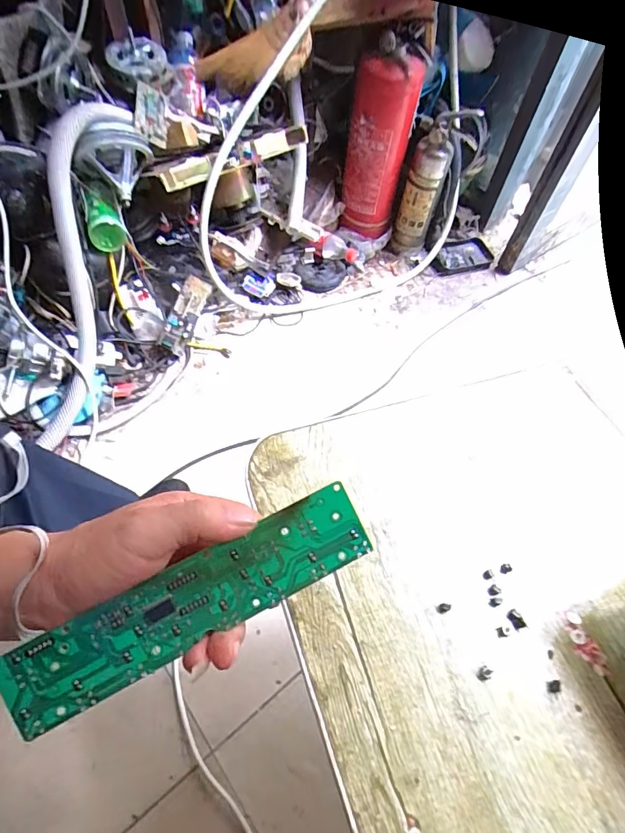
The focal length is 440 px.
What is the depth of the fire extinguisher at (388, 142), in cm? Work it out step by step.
Edge pixels: (397, 47), (352, 231)
Physical size ≈ 46.0 cm
Size in pixels = sqrt((397 - 352)^2 + (231 - 47)^2) = 189 px
Depth = focal length * physical size / size in pixels = 440 * 46.0 / 189 = 107.1 cm
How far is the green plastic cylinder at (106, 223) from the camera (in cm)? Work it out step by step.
Edge pixels: (95, 194), (105, 253)
Physical size ≈ 12.1 cm
Size in pixels = sqrt((105 - 95)^2 + (253 - 194)^2) = 60 px
Depth = focal length * physical size / size in pixels = 440 * 12.1 / 60 = 88.7 cm
